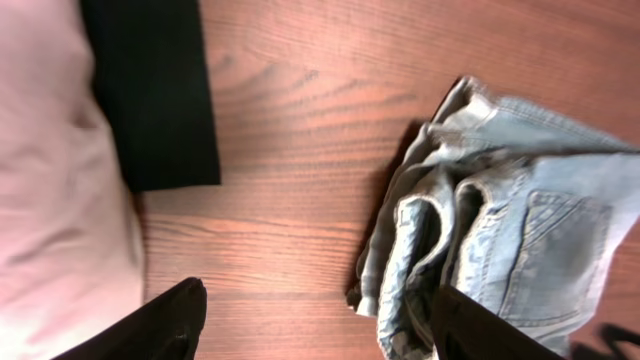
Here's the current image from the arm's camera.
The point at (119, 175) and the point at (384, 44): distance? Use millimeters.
roughly 205 mm
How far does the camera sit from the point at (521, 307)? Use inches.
Around 12.7 in.
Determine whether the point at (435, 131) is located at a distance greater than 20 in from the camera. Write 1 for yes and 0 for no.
0
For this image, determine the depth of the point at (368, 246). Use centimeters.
It's roughly 29.1 cm from the lens.
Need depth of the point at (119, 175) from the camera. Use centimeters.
Approximately 20.5 cm.
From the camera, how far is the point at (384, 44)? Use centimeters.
About 24.3 cm from the camera.
